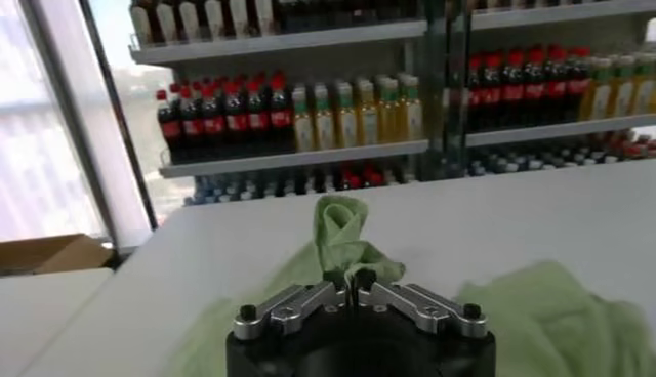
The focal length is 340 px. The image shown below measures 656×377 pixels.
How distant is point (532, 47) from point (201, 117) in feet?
3.75

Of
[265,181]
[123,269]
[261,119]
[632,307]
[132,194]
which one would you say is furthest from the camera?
[132,194]

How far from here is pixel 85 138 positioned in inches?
68.15

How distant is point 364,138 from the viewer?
1.12 m

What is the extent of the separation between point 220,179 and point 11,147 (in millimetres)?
1296

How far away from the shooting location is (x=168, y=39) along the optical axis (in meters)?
1.02

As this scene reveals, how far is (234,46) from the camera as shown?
101.0 centimetres

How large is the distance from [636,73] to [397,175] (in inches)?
33.15

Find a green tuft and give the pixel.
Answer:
(343, 231)

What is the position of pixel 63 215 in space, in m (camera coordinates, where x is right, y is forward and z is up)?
(-1.529, 1.898, -0.137)

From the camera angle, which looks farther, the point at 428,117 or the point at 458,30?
the point at 428,117

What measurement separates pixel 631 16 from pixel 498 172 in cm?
89.8

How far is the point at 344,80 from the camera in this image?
1187 mm

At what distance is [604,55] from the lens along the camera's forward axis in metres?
1.17

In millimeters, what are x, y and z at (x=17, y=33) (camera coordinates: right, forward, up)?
(-1456, 1555, 735)

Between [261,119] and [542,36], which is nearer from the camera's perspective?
[261,119]

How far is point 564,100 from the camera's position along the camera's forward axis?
1.12 m

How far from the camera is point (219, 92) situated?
1.09 m
